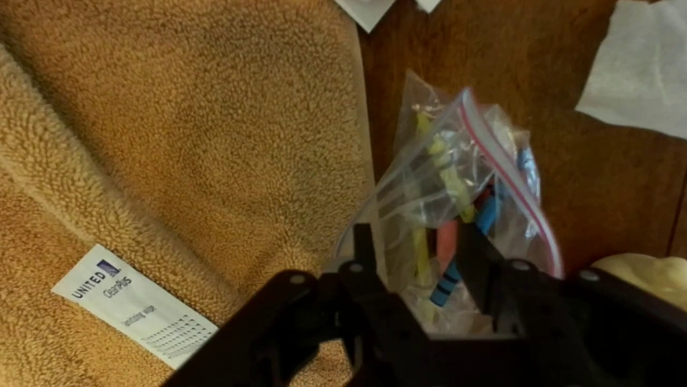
Input: Please compare pixel (461, 357) and the sachet seen at (137, 307) and say which is nearer to the camera.
Output: pixel (461, 357)
Input: Please compare pixel (152, 362) and pixel (237, 175) and say which is nearer to the camera.
Output: pixel (237, 175)
Input: Is the towel seen at (241, 134) in front of pixel (497, 259), as seen from the camera?
Output: nope
Input: Can you estimate how far the blue crayon seen at (445, 288) is from the sachet seen at (137, 307), in cm? Roughly is fine. Say it as you would aloud.
Output: sixteen centimetres
Input: Range to the blue crayon seen at (445, 288), in cm? Roughly is fine. Say it as you would aloud.
Output: twenty centimetres
Input: Camera distance of pixel (326, 142), in cm? Roughly is fine. Say it as you would aloud.
Output: nineteen centimetres
